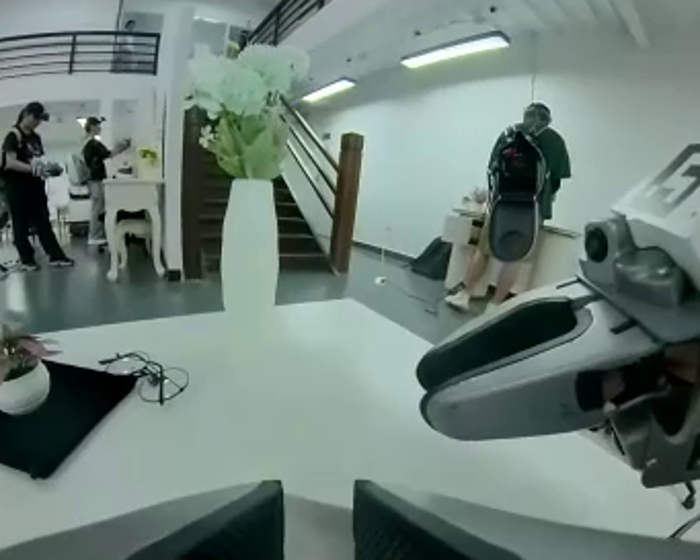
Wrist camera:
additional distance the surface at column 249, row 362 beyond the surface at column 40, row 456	0.206 m
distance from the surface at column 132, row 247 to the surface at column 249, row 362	3.105 m
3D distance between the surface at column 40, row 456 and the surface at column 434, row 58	3.570 m
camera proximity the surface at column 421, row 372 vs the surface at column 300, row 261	the surface at column 421, row 372
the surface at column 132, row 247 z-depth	2.661 m
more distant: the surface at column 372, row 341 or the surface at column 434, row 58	the surface at column 434, row 58
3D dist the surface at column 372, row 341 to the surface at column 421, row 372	0.284 m
